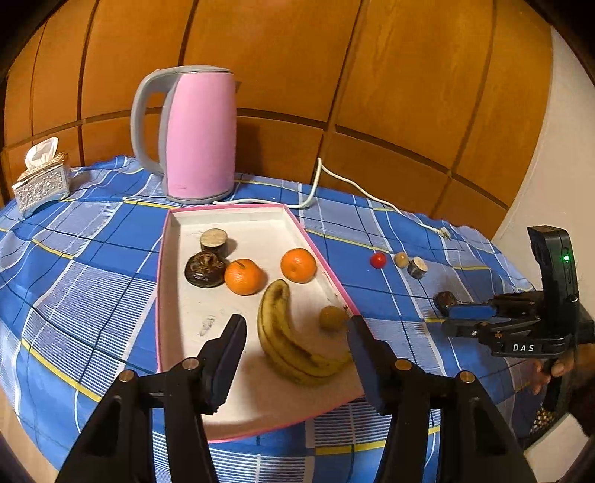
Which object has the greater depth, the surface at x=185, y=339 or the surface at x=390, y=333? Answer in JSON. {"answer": "surface at x=390, y=333"}
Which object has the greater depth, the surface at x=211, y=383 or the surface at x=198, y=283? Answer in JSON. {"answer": "surface at x=198, y=283"}
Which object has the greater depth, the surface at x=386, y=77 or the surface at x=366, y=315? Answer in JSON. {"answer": "surface at x=386, y=77"}
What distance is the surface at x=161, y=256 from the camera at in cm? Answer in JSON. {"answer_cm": 22.7}
